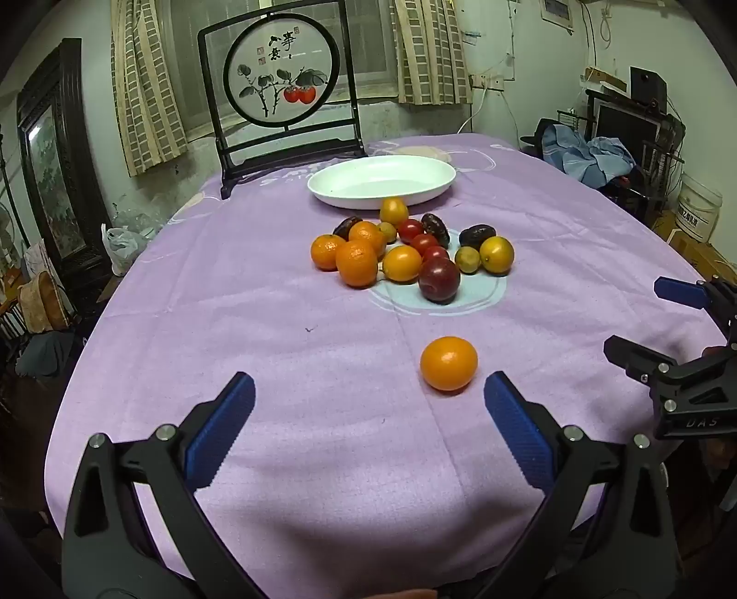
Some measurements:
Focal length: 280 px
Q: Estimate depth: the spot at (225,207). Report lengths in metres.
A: 0.501 m
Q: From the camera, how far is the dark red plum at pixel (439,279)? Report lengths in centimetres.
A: 23.5 cm
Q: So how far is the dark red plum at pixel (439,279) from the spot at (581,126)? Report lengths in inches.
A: 66.6 in
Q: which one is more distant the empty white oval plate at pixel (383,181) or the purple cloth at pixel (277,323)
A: The empty white oval plate
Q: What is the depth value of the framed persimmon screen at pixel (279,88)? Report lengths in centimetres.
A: 50.8 cm
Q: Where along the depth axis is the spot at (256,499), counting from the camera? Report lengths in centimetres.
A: 12.8 cm
